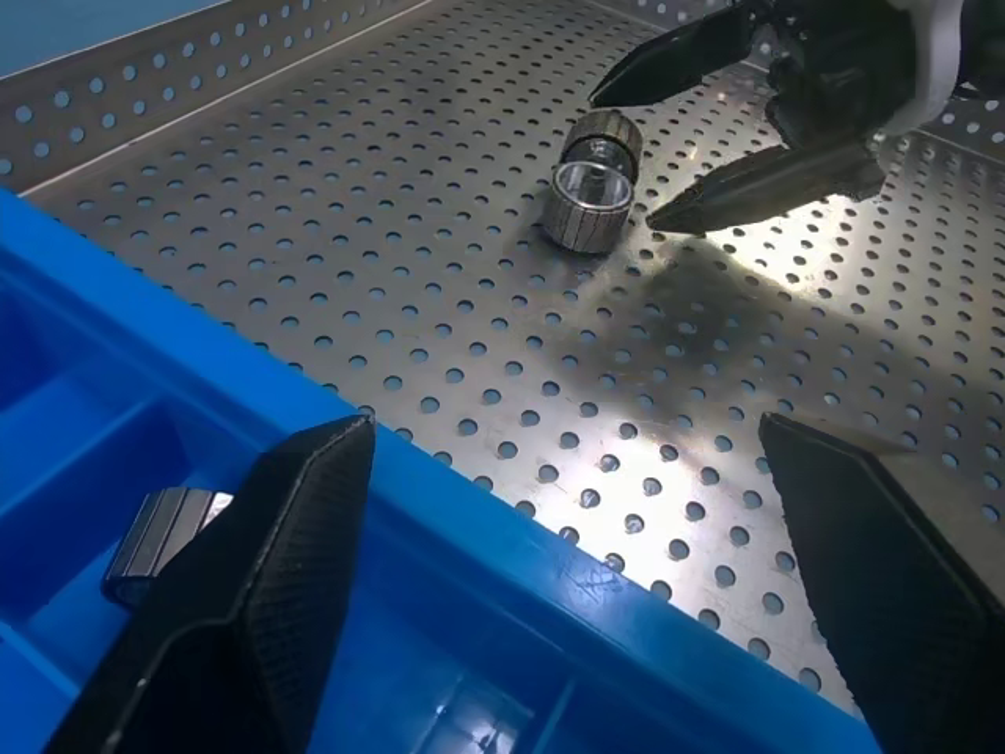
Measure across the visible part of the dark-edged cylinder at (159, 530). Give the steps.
Real size ≈ 2.7 cm
Edges: (103, 593), (197, 489)
Size in the image = sqrt((197 - 103)^2 + (593 - 489)^2) = 140 px
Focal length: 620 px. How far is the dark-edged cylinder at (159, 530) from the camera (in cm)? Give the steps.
Depth = focal length * real size / size in the image = 620 * 2.7 / 140 = 12.0 cm
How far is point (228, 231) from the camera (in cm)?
24.1
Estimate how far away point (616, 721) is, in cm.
11.7
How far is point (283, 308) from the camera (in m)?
0.22
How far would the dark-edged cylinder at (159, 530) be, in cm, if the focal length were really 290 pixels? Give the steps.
Depth = focal length * real size / size in the image = 290 * 2.7 / 140 = 5.6 cm
